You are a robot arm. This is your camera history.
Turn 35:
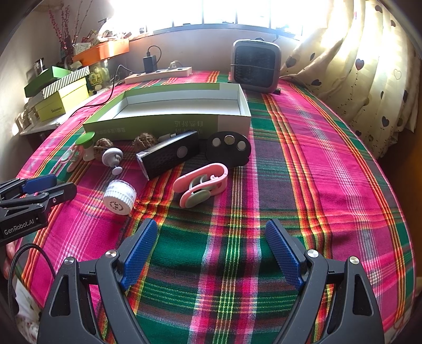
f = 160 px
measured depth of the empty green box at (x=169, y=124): 18 cm.
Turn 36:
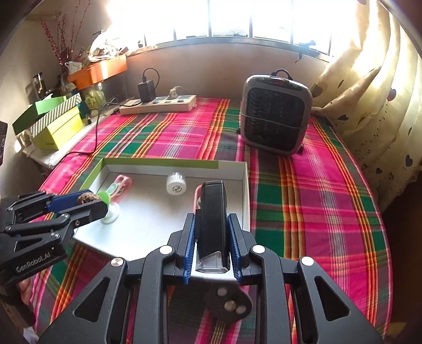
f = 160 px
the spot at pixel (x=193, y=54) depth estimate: 45 cm.
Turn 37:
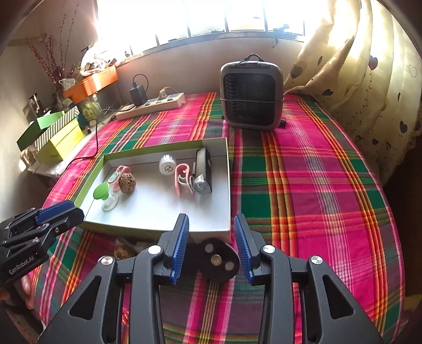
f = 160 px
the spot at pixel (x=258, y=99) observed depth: 25 cm.
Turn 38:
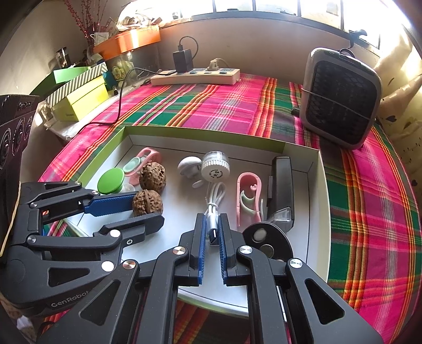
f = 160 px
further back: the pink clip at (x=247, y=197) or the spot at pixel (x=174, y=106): The spot at pixel (x=174, y=106).
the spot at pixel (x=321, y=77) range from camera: 14 cm.
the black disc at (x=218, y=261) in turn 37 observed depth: 13 cm.
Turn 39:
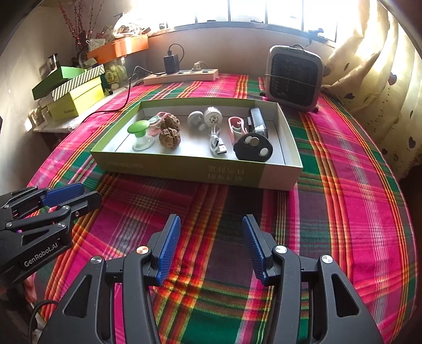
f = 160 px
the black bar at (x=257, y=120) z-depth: 20 cm.
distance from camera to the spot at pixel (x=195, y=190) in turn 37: 22 cm.
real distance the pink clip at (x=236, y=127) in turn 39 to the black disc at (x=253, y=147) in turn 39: 6 cm.
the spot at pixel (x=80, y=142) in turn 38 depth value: 27 cm.
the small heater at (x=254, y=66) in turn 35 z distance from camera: 29 cm.
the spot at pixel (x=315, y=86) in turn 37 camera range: 36 cm.
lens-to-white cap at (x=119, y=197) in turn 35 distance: 11 cm.
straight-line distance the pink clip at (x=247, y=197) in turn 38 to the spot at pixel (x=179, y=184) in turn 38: 7 cm.
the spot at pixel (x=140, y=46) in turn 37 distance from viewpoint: 47 cm.
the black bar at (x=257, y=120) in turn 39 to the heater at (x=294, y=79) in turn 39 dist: 16 cm.
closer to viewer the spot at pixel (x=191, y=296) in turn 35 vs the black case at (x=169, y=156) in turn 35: The spot at pixel (x=191, y=296) in turn 35.
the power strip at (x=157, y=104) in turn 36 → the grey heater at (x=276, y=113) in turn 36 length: 34 cm.
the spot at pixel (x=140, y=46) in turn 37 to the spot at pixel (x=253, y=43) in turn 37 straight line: 46 cm.
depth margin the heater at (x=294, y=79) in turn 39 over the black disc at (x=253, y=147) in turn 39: 7 cm.
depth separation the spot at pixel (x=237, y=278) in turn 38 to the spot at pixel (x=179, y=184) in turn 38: 10 cm.
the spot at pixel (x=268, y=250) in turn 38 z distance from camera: 9 cm.
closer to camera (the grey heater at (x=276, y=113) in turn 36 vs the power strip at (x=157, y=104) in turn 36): The grey heater.
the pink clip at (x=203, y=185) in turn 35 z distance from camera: 13 cm.
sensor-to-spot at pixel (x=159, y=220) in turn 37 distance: 20 cm.
